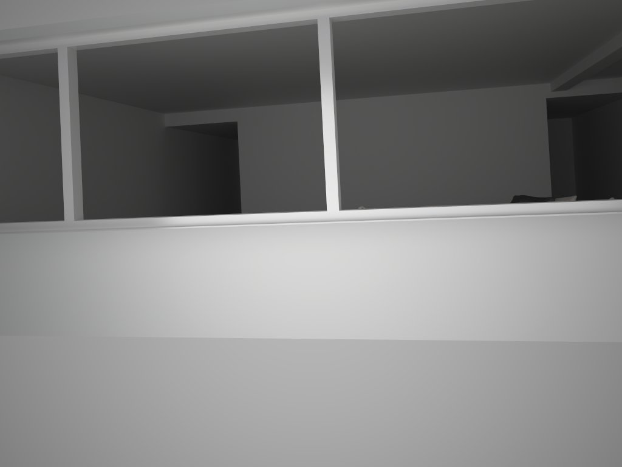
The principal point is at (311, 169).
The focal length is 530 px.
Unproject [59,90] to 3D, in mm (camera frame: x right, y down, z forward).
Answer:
(-1843, -579, 3925)

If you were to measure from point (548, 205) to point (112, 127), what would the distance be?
22.1ft

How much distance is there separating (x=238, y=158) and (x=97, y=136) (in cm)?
612

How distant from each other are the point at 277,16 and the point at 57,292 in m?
2.78

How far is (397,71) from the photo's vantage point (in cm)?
699

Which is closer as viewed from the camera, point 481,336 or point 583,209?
point 583,209

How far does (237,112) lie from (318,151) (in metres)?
1.65

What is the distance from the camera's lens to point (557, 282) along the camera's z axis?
352 centimetres

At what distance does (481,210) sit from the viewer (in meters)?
3.32

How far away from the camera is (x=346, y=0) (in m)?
3.40

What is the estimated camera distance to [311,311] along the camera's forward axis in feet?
12.6

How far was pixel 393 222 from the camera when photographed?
374 centimetres

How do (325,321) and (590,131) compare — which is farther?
(590,131)

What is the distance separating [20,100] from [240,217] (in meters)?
4.15

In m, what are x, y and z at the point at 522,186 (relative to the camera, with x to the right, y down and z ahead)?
(3.42, 0.28, 8.63)

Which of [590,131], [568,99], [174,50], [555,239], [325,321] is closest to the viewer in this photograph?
[555,239]

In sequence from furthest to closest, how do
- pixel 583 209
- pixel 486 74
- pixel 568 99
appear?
pixel 568 99 > pixel 486 74 > pixel 583 209

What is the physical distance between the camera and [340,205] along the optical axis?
3.57 metres

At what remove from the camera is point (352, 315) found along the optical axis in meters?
3.79

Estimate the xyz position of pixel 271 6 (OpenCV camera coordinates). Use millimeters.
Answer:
(-293, -1196, 3933)

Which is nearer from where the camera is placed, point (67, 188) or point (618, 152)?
point (67, 188)

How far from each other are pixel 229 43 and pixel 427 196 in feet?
16.2

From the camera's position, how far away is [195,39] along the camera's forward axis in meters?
4.97
